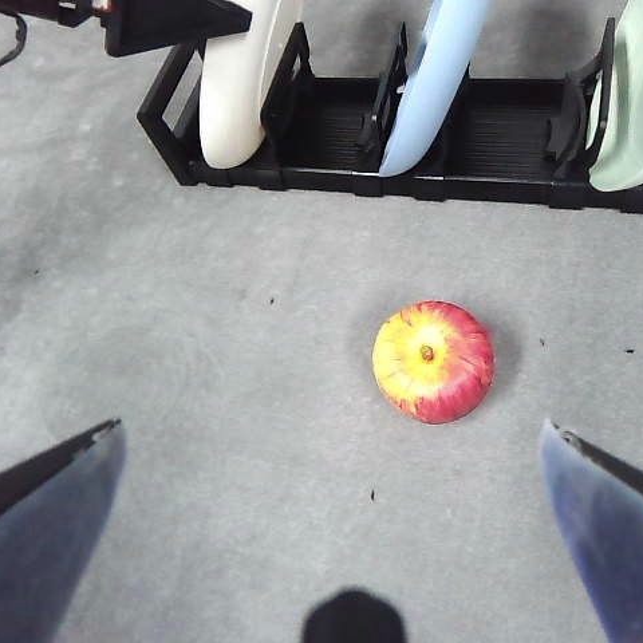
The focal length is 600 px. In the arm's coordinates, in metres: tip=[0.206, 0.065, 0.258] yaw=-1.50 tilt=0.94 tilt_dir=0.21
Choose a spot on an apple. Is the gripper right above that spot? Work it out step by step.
Apple: pixel (432, 361)
Going straight down, the gripper lands at: (422, 594)
Offset right in the image ≈ 0.017 m
Offset up in the image ≈ 0.113 m
Image right, in the arm's axes = (cos(yaw), sin(yaw)) = (cos(-1.50), sin(-1.50)) = (0.071, -0.997)
Image up, in the arm's axes = (-sin(yaw), cos(yaw)) = (0.997, 0.071)
Move = offset right × image right + offset up × image up = 0.017 × (0.071, -0.997) + 0.113 × (0.997, 0.071) = (0.114, -0.009) m
Goal = tip + move = (0.206, 0.065) + (0.114, -0.009) = (0.320, 0.056) m
Distance to move = √(0.114² + (-0.009)²) = 0.114 m
Lined up (within 0.02 m)? 0.114 ≥ 0.02, so no
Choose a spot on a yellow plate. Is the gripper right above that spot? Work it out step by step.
Yellow plate: pixel (243, 81)
Going straight down, the gripper lands at: (422, 594)
Offset right in the image ≈ -0.087 m
Offset up in the image ≈ 0.283 m
Image right, in the arm's axes = (cos(yaw), sin(yaw)) = (cos(-1.50), sin(-1.50)) = (0.071, -0.997)
Image up, in the arm's axes = (-sin(yaw), cos(yaw)) = (0.997, 0.071)
Move = offset right × image right + offset up × image up = -0.087 × (0.071, -0.997) + 0.283 × (0.997, 0.071) = (0.276, 0.107) m
Goal = tip + move = (0.206, 0.065) + (0.276, 0.107) = (0.482, 0.172) m
Distance to move = √(0.276² + 0.107²) = 0.296 m
Lined up (within 0.02 m)? 0.296 ≥ 0.02, so no
